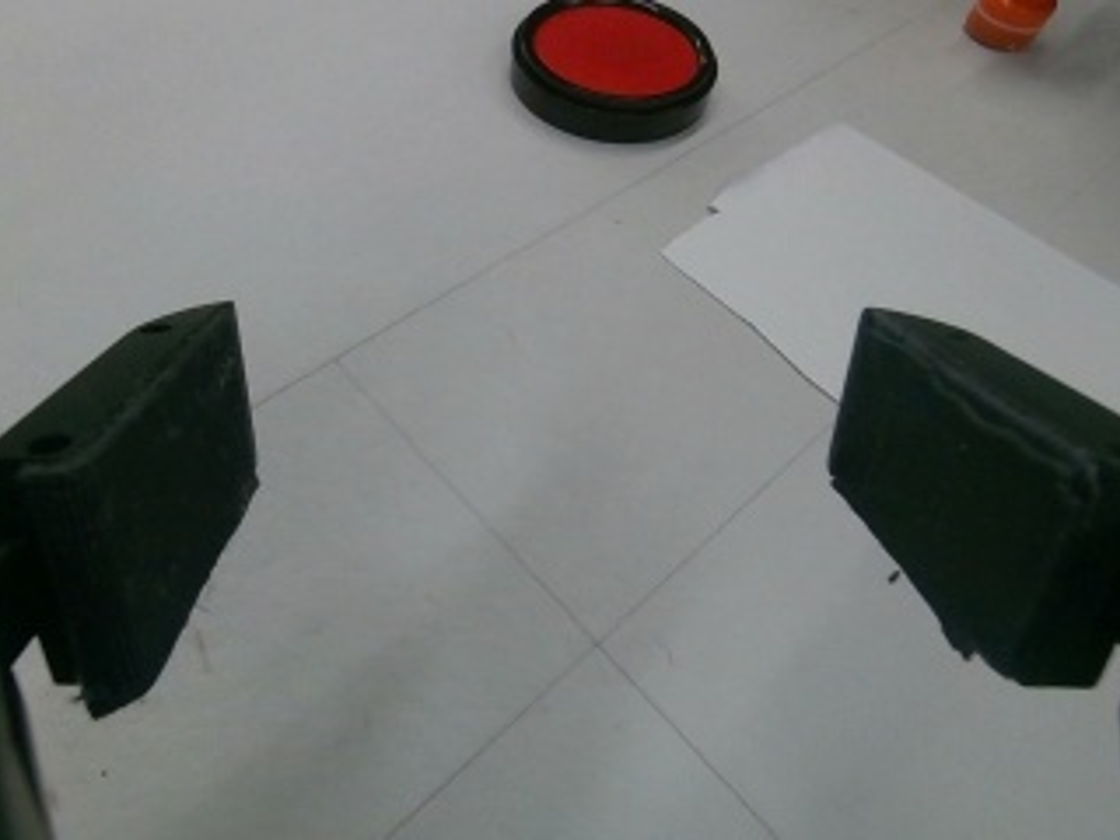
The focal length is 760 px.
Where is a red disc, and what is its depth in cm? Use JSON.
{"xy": [610, 47], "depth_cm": 25.4}
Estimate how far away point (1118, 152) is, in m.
0.263
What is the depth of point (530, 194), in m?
0.228
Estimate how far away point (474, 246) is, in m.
0.214
